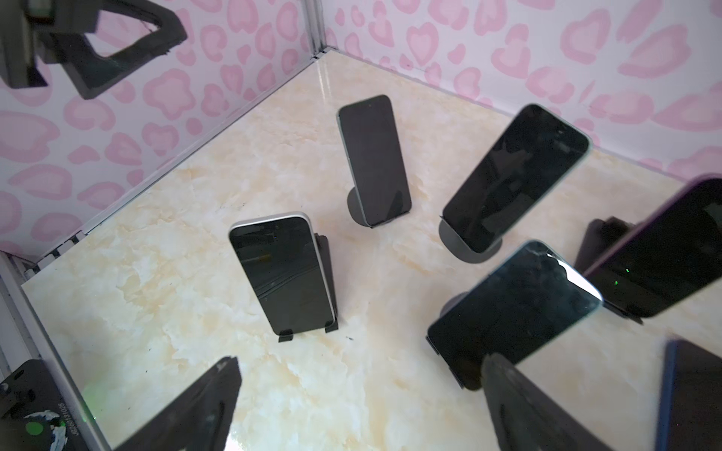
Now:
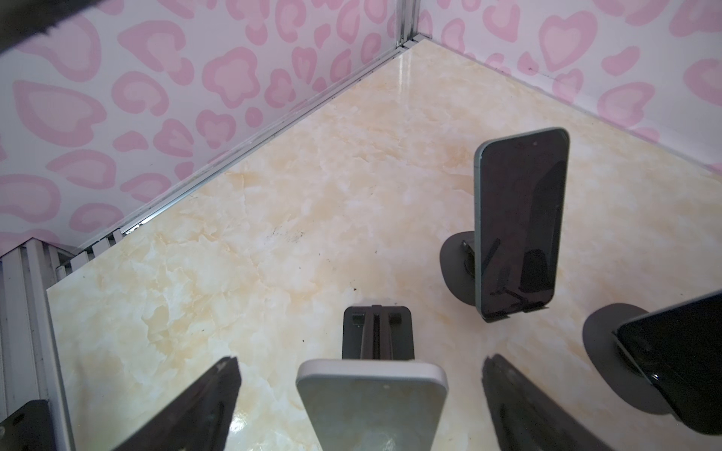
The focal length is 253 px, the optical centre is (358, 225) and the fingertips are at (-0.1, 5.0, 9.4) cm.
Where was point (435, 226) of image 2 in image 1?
[343, 182]
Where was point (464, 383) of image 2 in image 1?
[365, 272]
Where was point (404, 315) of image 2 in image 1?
[323, 241]
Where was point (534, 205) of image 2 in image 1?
[381, 145]
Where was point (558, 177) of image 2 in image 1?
[390, 125]
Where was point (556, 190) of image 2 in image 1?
[391, 133]
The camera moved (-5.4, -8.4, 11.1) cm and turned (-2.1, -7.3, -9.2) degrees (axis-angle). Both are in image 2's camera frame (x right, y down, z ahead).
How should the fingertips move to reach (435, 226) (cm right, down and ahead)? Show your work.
In image 1: (343, 182)
Lens distortion: small, but non-square pixels can throw off triangulation
Depth by eye ≈ 31.1 cm
Right of the camera = (x - centre x) * depth / focal length = (435 - 358) * 31.1 / 253 = 9.5 cm
Down from the camera = (y - centre y) * depth / focal length = (226 - 225) * 31.1 / 253 = 0.1 cm
From the fingertips = (right, down, depth) - fingertips = (9.5, 0.1, 31.1) - (-0.1, 5.0, 9.4) = (9.6, -4.9, 21.7) cm
Between the fingers? no
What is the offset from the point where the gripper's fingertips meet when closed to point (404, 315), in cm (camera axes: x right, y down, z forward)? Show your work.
In image 1: (323, 241)
Lens distortion: small
Corrected for the turn = (323, 241) rotated by (2.1, 7.3, 9.2) degrees = (354, 228)
Shift in y = 228 - 315 = -87 px
Pixels from centre = 228 - 225 = 3 px
Depth = (focal length * move down - pixels from centre * move ahead) / shift = (253 * (-8.4) - 3 * 11.1) / (-87) = (-2125.2 - 33.3) / (-87) = -2158.5 / (-87) = 24.8 cm
Right of the camera ≈ 4.5 cm
Down from the camera ≈ 8.2 cm
From the fingertips = (right, down, depth) - fingertips = (4.5, 8.2, 24.8) - (-0.1, 5.0, 9.4) = (4.6, 3.2, 15.4) cm
Between the fingers? no
